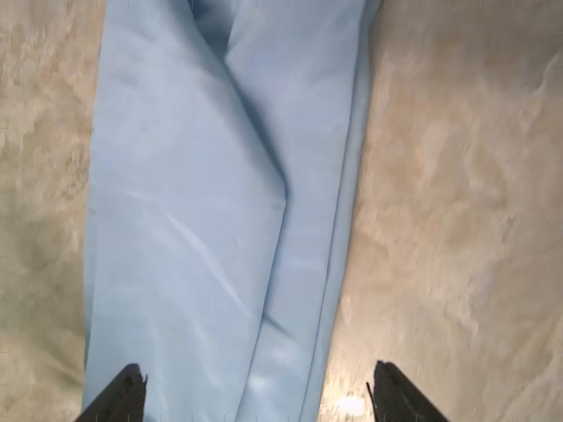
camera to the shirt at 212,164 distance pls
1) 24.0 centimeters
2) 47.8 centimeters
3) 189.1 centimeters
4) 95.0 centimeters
1
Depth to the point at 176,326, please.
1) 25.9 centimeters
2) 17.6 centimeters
1
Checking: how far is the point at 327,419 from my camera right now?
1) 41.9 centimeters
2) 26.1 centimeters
2
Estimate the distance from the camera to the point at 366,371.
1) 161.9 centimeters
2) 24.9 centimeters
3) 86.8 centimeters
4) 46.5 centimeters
2
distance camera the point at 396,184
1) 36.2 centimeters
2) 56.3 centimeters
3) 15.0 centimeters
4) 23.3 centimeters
4
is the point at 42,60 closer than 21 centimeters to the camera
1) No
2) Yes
1
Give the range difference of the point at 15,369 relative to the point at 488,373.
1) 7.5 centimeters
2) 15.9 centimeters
2
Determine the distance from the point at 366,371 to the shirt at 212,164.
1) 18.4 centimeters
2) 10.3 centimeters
1
